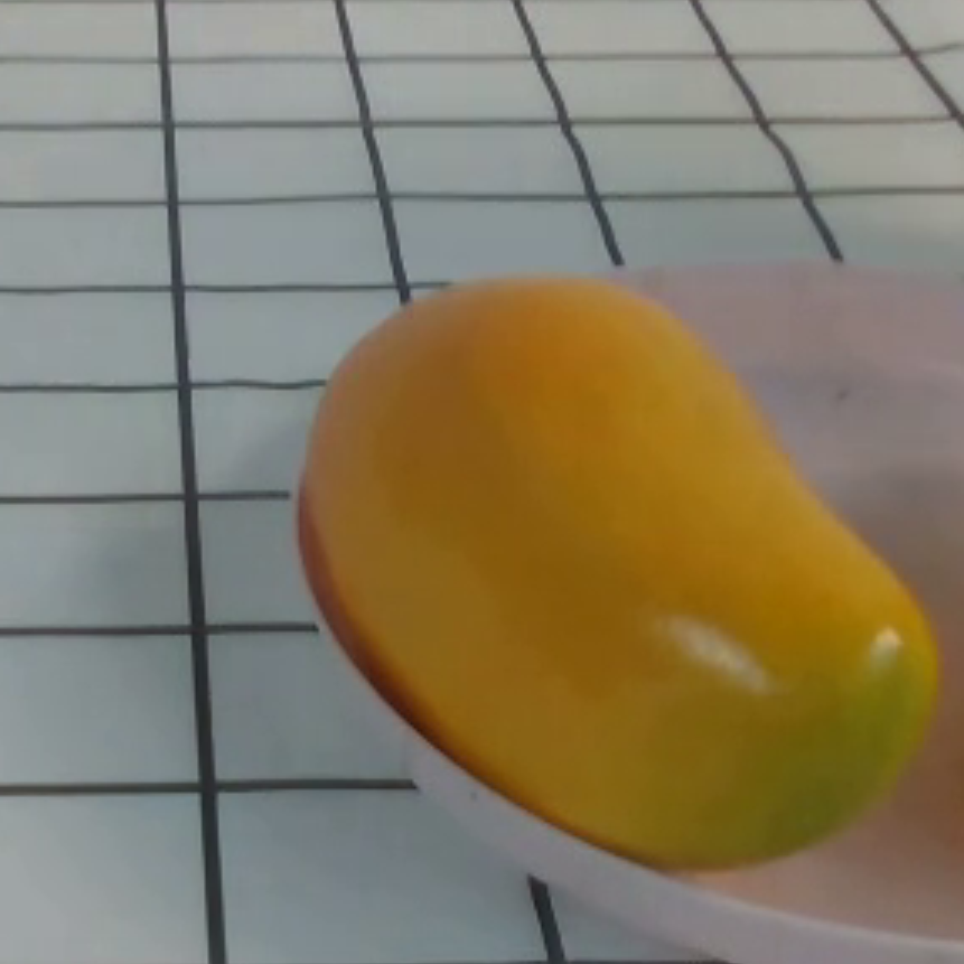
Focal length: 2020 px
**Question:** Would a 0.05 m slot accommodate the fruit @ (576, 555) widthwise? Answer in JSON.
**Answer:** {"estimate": false}

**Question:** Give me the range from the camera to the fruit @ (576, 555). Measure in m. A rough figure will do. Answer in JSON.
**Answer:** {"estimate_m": 0.27}

